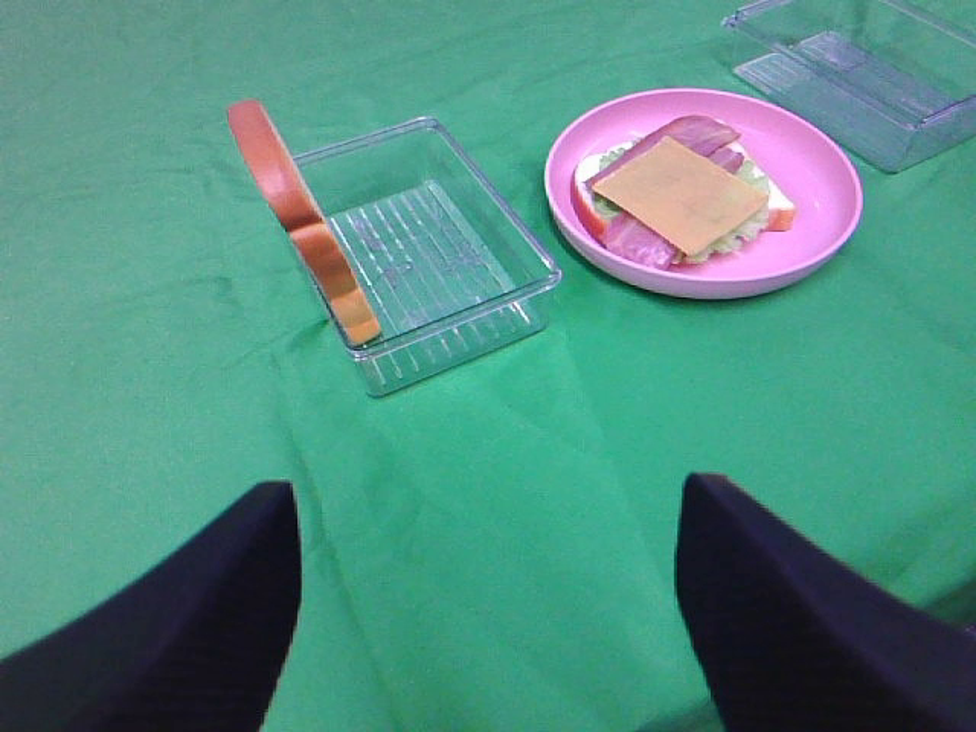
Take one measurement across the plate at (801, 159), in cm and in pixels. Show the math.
Actual size ≈ 20.8 cm
Opposite edges: (546, 193), (862, 193)
Size in the image = 862 - 546 = 316 px
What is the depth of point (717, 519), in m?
0.103
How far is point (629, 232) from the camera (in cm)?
49.1
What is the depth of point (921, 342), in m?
0.455
